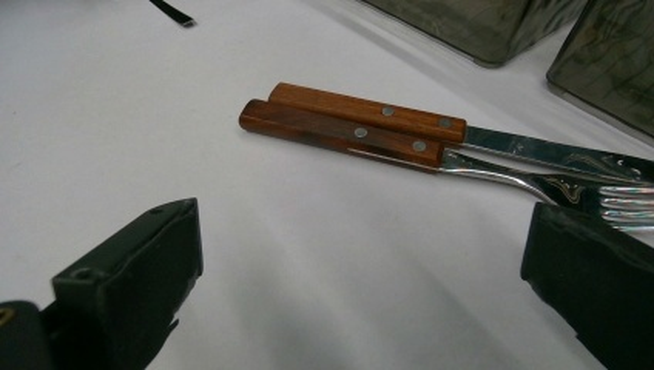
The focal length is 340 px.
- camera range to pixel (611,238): 6.8 cm
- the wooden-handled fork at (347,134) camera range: 15.2 cm
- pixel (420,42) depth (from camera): 20.8 cm
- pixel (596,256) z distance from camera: 6.7 cm
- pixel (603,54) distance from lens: 15.0 cm
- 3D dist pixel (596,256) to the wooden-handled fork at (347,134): 10.3 cm
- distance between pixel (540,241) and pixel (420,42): 16.4 cm
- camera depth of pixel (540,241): 8.1 cm
